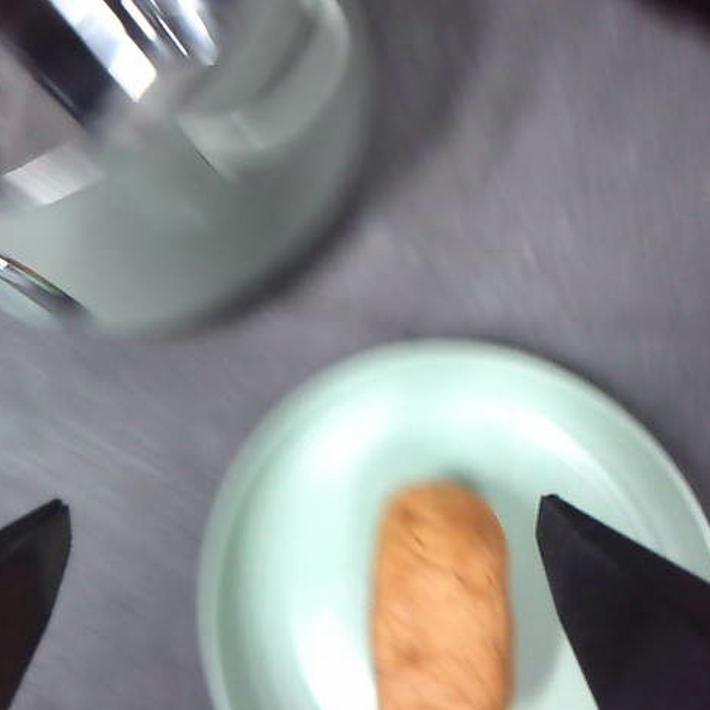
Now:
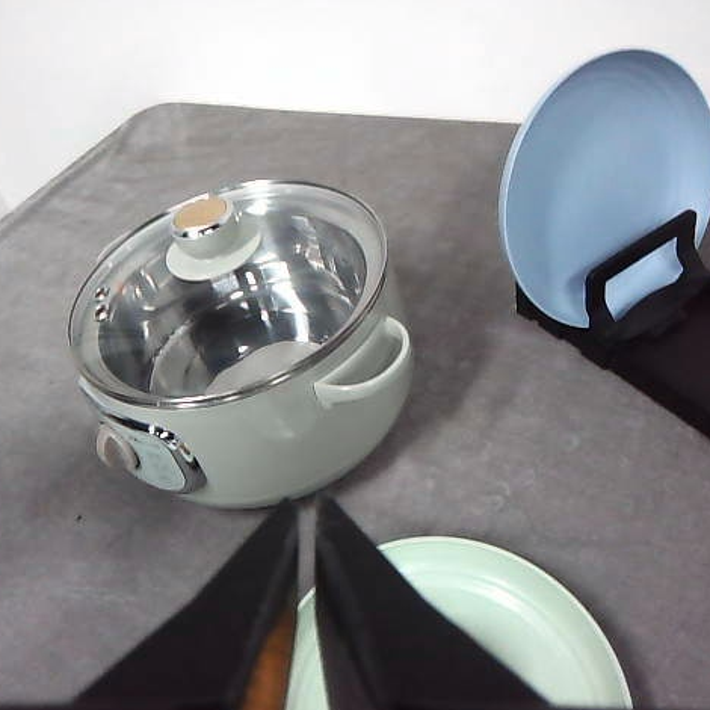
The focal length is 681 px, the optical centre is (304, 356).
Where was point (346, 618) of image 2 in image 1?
on the gripper
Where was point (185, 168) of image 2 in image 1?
out of view
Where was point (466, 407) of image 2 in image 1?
[460, 123]
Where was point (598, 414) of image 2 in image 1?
[670, 105]
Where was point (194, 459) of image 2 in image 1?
[43, 292]
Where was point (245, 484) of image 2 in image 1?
[136, 309]
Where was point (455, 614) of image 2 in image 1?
[457, 448]
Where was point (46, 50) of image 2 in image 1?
out of view
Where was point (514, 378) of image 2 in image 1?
[534, 61]
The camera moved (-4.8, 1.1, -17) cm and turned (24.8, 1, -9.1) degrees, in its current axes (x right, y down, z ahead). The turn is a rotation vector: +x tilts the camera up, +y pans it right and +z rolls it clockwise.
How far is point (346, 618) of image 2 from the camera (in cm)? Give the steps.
Match in image 1: it moves with the camera, so can't triangulate
Estimated depth: about 8.5 cm
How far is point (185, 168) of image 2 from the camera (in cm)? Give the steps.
Match in image 1: out of view, so can't triangulate
Estimated depth: about 92.7 cm
